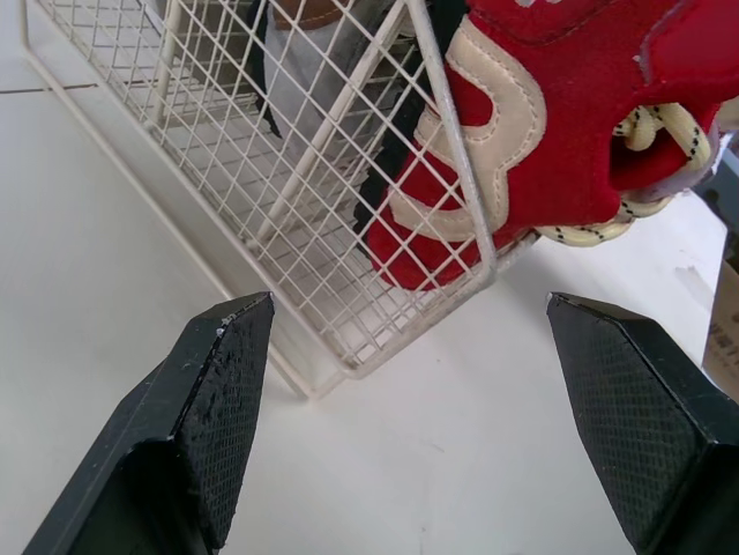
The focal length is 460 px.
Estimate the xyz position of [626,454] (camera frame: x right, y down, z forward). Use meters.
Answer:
(0.040, 0.028, 0.070)

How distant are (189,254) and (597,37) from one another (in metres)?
0.162

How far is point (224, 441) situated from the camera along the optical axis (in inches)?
2.76

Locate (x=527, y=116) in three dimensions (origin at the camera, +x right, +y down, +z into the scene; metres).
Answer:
(0.041, -0.042, 0.121)

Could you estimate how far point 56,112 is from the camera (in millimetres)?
195

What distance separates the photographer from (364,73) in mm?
134

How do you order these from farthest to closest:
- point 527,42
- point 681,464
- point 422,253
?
point 422,253 → point 527,42 → point 681,464

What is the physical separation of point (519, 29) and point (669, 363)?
8.6 centimetres

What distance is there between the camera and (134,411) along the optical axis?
6.0cm

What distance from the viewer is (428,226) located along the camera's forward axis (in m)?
0.156

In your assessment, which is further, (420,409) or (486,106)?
(420,409)

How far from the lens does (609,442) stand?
75 mm

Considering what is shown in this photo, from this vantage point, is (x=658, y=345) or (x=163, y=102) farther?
(x=163, y=102)

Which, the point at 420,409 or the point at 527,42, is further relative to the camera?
the point at 420,409

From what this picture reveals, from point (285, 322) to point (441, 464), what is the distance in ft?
0.312

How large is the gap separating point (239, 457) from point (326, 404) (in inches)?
4.62

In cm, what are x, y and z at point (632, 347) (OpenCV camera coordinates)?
(4.1, 1.2, 7.1)

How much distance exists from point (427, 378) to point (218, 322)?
0.167 m

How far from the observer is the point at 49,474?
0.130 m

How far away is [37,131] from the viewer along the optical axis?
0.613 feet

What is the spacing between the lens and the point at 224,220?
7.83 inches

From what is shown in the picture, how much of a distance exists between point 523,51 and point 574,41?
0.039 ft

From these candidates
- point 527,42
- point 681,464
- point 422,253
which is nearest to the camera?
point 681,464
